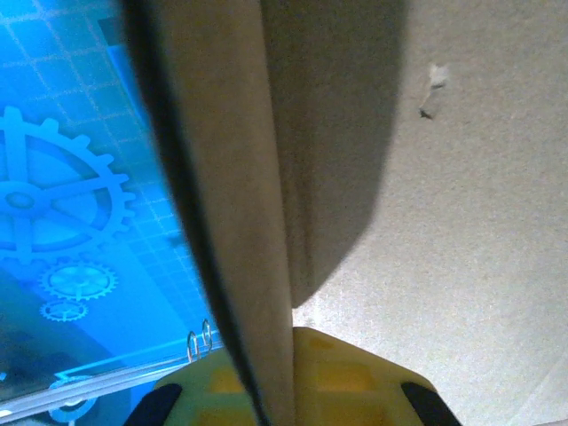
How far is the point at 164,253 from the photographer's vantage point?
0.62 metres

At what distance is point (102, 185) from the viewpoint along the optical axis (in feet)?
1.58

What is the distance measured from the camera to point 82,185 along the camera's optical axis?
0.47 meters

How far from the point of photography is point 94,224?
20.89 inches

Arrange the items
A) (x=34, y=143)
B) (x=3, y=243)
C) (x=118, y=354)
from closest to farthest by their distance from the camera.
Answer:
(x=34, y=143), (x=3, y=243), (x=118, y=354)

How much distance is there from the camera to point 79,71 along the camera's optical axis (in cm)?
36.7

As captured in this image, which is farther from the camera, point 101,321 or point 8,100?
point 101,321

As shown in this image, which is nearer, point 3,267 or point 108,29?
point 108,29

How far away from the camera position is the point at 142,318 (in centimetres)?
75.5

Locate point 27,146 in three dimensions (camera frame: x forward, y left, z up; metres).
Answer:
(0.414, 0.310, 0.084)

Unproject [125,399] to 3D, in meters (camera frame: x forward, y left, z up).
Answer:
(0.875, 0.406, -0.466)

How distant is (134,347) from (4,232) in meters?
0.45

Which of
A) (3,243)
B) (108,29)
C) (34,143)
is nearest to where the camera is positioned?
(108,29)

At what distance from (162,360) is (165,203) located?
1.856 feet

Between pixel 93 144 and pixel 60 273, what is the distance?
0.29 metres

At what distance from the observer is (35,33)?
0.33m

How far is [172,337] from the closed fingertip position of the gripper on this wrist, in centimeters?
84.9

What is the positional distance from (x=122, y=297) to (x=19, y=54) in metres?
0.47

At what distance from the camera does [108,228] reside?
0.54 meters

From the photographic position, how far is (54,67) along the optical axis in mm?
358

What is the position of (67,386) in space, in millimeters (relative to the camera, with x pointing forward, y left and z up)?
(873, 552, -432)

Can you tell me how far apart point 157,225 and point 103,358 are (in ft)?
1.62

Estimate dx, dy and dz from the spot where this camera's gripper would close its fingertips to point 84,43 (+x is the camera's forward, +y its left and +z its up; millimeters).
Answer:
(256, 205, 210)

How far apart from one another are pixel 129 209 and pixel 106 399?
24.96 inches

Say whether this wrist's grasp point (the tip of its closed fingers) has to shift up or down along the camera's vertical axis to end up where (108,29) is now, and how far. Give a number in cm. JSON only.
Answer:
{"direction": "up", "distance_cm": 22.2}

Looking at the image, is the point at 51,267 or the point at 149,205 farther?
the point at 51,267
